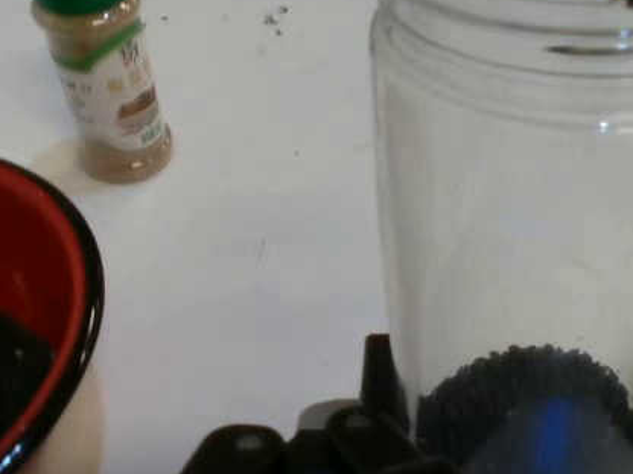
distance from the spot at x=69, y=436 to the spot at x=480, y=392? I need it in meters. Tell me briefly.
The distance is about 0.184 meters.

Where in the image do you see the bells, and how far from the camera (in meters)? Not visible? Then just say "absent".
absent

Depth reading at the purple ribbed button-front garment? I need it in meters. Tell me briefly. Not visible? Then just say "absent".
absent

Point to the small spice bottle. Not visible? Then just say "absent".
x=104, y=47

